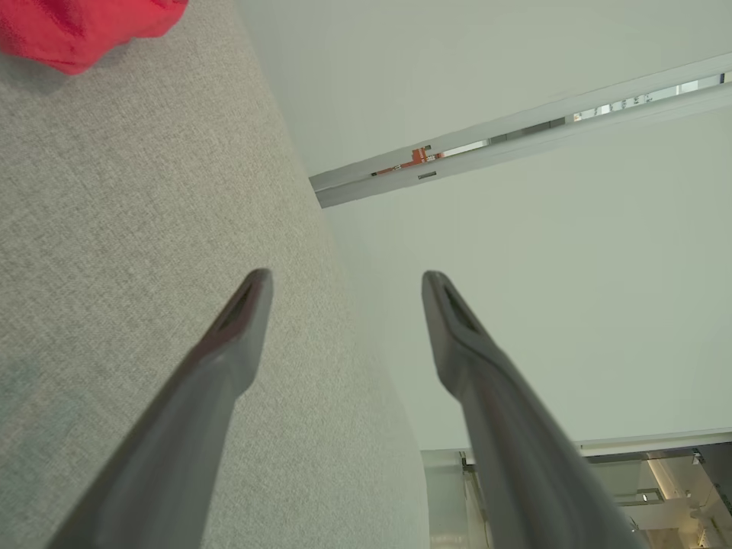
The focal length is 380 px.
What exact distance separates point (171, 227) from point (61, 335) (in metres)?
0.077

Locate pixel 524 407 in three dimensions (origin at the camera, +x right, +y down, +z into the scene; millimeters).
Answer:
(29, 24, 71)

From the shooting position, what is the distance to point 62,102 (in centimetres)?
14.2

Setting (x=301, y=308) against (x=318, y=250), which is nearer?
(x=301, y=308)

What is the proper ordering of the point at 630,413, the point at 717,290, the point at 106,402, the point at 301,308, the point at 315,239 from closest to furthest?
1. the point at 106,402
2. the point at 301,308
3. the point at 315,239
4. the point at 717,290
5. the point at 630,413

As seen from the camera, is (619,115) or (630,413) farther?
(630,413)

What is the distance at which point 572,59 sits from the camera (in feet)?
1.975

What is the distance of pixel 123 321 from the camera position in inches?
6.09

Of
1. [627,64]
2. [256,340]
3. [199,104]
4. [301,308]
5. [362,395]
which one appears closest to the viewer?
[256,340]

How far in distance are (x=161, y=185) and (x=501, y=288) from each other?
2.577ft

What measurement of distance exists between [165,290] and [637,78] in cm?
75.6

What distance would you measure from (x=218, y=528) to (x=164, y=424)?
0.170 m

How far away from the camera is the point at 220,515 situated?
0.618 ft

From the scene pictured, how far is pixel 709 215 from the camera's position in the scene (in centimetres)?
71.4

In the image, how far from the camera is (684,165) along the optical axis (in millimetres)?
672

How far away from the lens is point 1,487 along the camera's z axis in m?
0.107

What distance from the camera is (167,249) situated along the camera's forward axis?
0.183 meters

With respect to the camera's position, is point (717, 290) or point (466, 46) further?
point (717, 290)

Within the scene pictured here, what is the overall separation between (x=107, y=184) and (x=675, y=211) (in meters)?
0.890

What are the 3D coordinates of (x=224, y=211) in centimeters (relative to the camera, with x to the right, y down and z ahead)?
(-9.1, -4.1, 23.3)

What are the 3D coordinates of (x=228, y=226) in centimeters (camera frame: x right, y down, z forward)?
(-8.9, -3.1, 23.4)

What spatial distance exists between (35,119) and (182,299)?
10.0 centimetres

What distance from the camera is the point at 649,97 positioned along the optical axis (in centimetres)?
62.2
